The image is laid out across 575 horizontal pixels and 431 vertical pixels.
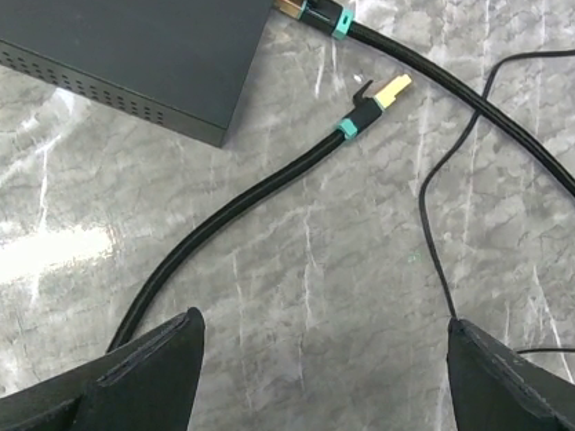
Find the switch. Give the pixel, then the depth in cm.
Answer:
[115,13], 20.7 cm

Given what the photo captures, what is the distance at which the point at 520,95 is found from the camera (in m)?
0.272

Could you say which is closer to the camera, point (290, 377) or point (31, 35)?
point (31, 35)

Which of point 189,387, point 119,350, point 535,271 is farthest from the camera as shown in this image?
point 535,271

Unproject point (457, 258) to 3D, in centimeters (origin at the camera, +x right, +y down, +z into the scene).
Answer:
(8.0, 2.0, 24.8)

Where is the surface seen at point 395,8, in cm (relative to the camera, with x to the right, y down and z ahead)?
(5.2, -9.9, 26.4)

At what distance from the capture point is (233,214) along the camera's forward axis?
0.737ft

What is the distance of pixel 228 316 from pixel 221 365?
20mm

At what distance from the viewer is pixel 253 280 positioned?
22.5 cm

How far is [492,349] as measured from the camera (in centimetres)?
11.0

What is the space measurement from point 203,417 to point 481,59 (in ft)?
0.704

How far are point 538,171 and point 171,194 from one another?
18.0 centimetres

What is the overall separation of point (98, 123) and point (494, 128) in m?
0.182

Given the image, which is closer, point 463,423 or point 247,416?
point 463,423

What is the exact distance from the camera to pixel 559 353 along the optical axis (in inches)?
9.90

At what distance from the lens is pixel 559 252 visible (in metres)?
0.261

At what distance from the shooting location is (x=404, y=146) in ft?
0.826

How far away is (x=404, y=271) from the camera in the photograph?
0.789 feet
